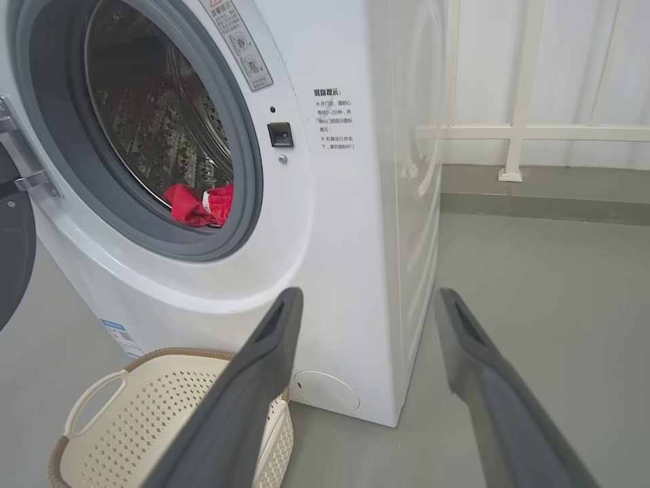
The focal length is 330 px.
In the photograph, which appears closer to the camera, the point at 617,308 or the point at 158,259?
the point at 158,259

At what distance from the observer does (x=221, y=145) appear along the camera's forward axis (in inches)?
27.38

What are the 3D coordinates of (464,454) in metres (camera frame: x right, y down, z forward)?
(0.195, 0.296, 0.438)

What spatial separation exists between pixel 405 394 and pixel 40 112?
1.987 ft

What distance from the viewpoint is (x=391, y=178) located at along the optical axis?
290 millimetres

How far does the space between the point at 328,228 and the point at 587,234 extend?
846 mm

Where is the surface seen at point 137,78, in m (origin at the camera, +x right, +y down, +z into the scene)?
(-0.303, -0.268, 0.556)

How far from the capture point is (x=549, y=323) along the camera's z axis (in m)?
0.594

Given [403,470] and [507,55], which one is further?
[507,55]

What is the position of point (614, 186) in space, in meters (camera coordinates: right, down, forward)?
(0.825, -0.166, 0.847)

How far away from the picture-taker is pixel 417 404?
1.680ft

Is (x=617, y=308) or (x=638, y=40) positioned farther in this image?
(x=638, y=40)

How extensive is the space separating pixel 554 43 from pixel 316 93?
0.892m

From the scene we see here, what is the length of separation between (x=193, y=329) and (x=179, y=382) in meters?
0.112

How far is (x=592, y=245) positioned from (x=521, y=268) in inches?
8.67

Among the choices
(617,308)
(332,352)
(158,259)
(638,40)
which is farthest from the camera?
(638,40)

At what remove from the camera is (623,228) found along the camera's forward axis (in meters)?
0.796

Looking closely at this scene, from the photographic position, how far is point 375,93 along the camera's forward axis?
0.762ft

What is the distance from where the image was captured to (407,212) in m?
0.365

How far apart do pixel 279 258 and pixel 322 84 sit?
20.2 centimetres

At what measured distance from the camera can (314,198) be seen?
298 mm

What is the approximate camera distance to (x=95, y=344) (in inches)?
30.33

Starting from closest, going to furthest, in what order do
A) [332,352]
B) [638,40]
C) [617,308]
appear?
[332,352] < [617,308] < [638,40]
